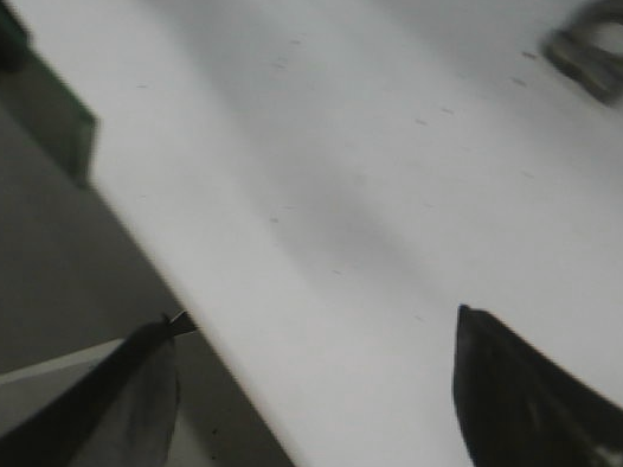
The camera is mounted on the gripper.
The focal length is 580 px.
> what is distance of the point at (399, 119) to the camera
approximately 27.6 centimetres
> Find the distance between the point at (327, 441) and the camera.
approximately 24.4 centimetres
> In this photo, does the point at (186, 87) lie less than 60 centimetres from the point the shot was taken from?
yep
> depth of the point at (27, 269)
approximately 103.9 centimetres
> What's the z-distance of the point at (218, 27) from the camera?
approximately 31.8 centimetres
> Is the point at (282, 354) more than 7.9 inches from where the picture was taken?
yep
